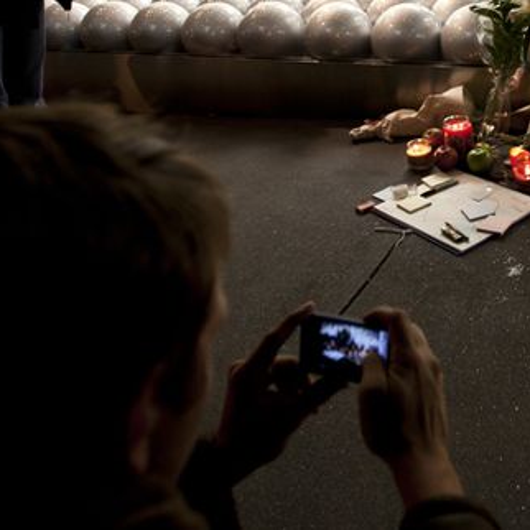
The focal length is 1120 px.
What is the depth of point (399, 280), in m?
1.923
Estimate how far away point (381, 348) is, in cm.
131.9
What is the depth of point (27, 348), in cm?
98.3
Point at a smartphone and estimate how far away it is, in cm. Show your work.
Location: (341, 346)
Edge pixels: (302, 344), (389, 348)
Size in pixels = sqrt((389 - 302)**2 + (348 - 344)**2) = 87 px
Real size ~ 10.5 cm
Depth = focal length * real size / size in pixels = 1120 * 10.5 / 87 = 135.2 cm
